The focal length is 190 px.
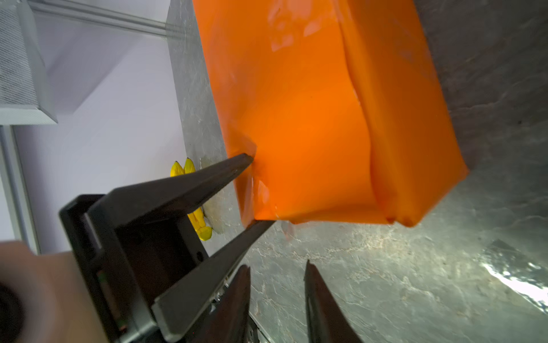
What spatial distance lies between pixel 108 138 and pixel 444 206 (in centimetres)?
75.8

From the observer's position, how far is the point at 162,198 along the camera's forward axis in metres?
0.11

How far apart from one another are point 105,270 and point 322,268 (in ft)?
0.59

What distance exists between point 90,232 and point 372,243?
18.6cm

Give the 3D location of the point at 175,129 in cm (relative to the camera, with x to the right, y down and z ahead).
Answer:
(-34.6, -11.4, 64.9)

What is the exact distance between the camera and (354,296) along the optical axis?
17.6cm

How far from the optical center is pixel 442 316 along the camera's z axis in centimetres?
12.3

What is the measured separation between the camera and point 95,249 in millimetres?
102

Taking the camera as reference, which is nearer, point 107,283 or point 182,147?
point 107,283

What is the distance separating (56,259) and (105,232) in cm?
3.4

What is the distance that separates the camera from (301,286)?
0.24 m

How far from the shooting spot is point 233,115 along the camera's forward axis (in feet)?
0.46

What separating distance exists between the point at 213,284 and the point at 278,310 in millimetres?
251

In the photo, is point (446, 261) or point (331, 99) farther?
point (446, 261)

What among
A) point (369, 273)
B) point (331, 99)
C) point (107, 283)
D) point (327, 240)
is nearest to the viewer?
point (331, 99)

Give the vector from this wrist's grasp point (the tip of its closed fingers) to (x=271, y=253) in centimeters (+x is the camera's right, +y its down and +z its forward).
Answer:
(-0.7, 7.3, 19.1)

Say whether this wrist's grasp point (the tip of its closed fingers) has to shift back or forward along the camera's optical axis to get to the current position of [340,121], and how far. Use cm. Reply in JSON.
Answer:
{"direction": "back", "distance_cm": 2.5}

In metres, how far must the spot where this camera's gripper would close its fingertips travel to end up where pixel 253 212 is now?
0.04

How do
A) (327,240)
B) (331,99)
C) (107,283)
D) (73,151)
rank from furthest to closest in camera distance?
(73,151) > (327,240) > (107,283) > (331,99)

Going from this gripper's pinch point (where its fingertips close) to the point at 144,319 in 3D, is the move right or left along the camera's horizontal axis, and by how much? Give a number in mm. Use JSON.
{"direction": "left", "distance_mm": 64}

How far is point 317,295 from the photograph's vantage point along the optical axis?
71 mm

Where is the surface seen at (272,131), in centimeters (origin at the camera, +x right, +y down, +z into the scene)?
(-0.2, -1.6, 10.2)

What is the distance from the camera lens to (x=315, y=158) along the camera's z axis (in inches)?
3.17

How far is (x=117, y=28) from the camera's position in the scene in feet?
1.91

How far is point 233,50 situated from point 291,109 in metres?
0.07

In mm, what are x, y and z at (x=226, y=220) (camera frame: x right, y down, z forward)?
(-113, 114, 426)

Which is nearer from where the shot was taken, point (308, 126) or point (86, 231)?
point (308, 126)
